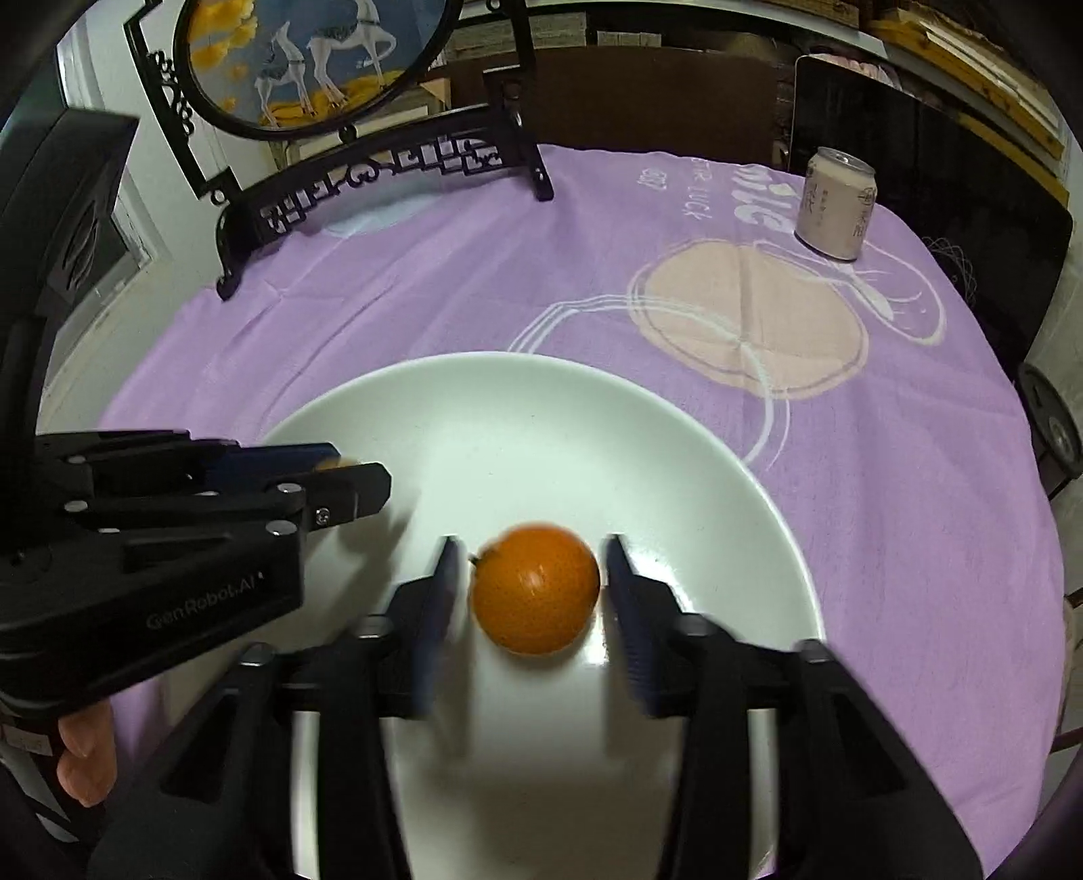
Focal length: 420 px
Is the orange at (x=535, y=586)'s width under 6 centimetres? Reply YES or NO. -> YES
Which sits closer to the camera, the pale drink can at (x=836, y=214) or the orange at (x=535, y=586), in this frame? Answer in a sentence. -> Pretty sure it's the orange.
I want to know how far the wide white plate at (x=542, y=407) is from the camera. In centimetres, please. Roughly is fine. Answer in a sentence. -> The camera is 17 centimetres from the wide white plate at (x=542, y=407).
